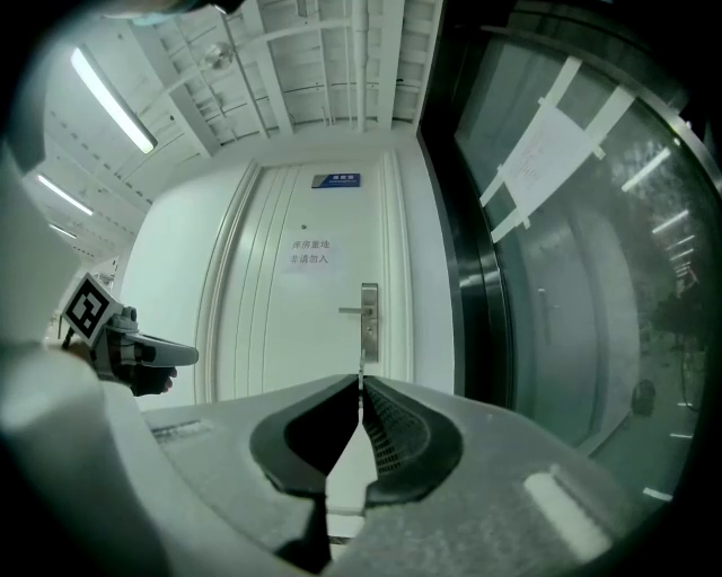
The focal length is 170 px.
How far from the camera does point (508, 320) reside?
487 millimetres

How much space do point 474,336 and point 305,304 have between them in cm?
70.9

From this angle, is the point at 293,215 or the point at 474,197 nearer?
the point at 474,197

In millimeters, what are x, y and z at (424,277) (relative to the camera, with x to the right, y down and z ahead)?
(271, -47, 710)

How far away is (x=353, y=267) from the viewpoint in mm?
769

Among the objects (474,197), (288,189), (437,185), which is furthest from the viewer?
(288,189)

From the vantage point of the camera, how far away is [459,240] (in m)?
0.67

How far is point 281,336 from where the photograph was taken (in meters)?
0.70

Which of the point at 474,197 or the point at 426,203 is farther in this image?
the point at 426,203

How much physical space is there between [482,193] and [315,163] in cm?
101.0

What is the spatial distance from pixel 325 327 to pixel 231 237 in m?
0.75

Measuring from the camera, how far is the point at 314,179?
3.029 ft

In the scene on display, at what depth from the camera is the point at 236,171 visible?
94.1 cm

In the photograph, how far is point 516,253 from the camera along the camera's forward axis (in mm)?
457

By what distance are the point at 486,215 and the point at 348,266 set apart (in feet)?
2.14

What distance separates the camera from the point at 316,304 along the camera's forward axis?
2.394 ft

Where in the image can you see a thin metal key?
(361,363)

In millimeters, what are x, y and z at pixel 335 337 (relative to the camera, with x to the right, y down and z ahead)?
(-112, 205, 692)
